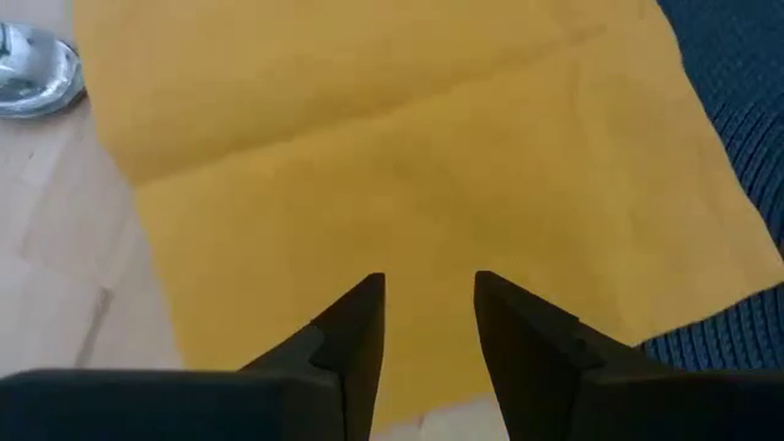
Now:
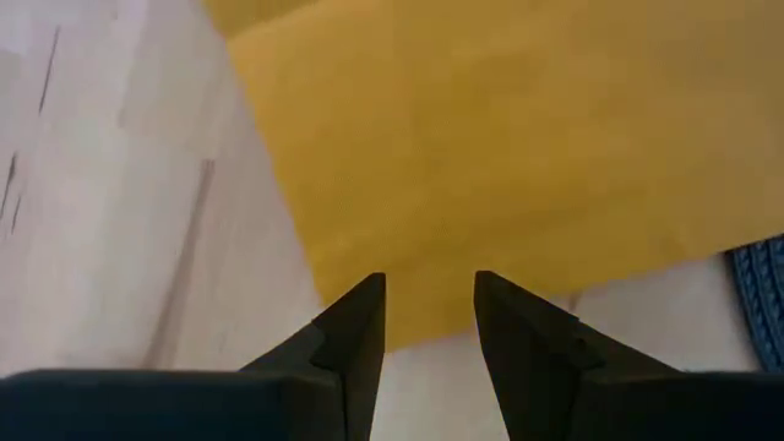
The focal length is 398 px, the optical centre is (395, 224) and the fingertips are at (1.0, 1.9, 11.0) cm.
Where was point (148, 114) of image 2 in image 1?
[51, 245]
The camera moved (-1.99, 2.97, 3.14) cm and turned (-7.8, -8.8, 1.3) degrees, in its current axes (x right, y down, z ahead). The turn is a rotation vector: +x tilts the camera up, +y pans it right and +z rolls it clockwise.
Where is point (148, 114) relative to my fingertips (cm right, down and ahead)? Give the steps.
In image 1: (51, 245)
Lens distortion: small
Without the rotation = (51, 245) rotated by (7.8, 8.8, -1.3) degrees = (146, 198)
Shift in y = 198 − 114 = 84 px
Pixels from centre = 198 − 224 = -26 px
Depth = (focal length × move down − pixels from centre × move ahead) / shift = (398 × 2.97 − (-26) × 3.14) / 84 = (1182.06 − (-81.64)) / 84 = 1263.7 / 84 = 15.0 cm
Right of the camera = (x − centre x) × depth / focal length = (148 − 395) × 15.0 / 398 = -9.3 cm
Down from the camera = (y − centre y) × depth / focal length = (114 − 224) × 15.0 / 398 = -4.1 cm
From the fingertips = (right, down, depth) − fingertips = (-9.3, -4.1, 15.0) − (1.0, 1.9, 11.0) = (-10.3, -6.0, 4.0) cm
Would the fingertips close on that exact spot? no
